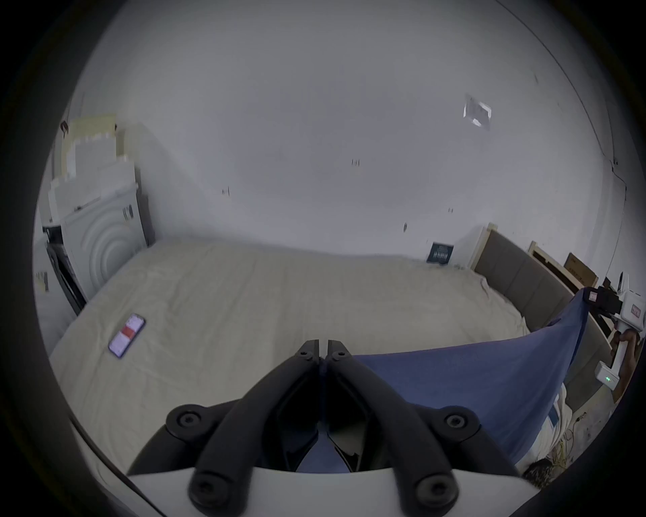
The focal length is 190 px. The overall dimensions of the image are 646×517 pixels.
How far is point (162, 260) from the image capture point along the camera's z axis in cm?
70.0

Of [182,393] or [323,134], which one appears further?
[323,134]

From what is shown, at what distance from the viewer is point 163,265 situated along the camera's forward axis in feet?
2.204

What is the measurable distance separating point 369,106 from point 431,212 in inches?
25.68

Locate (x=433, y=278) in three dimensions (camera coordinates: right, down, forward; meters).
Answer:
(0.565, 0.101, 0.878)

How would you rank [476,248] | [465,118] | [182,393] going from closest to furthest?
[182,393] < [465,118] < [476,248]

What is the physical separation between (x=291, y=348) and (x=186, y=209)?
0.994 meters

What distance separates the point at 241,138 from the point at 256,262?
612mm

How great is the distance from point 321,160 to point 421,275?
754 millimetres

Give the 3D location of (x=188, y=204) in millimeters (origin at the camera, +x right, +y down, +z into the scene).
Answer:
(-781, -317, 899)

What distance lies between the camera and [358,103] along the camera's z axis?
2.214ft

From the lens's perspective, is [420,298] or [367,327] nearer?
[367,327]

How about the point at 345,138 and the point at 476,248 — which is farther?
the point at 476,248

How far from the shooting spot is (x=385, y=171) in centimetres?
84.5

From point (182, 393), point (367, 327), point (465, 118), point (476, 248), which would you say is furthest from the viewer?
point (476, 248)

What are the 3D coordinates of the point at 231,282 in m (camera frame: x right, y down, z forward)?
(-0.352, 0.089, 0.670)

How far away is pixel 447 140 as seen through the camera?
2.420ft

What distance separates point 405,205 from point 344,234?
14.54 inches

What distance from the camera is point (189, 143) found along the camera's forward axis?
727mm

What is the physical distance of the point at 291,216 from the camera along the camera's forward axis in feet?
3.138

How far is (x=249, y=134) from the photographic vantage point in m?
0.742

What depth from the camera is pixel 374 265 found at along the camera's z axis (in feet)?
3.046

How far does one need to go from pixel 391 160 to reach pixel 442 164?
0.987 feet
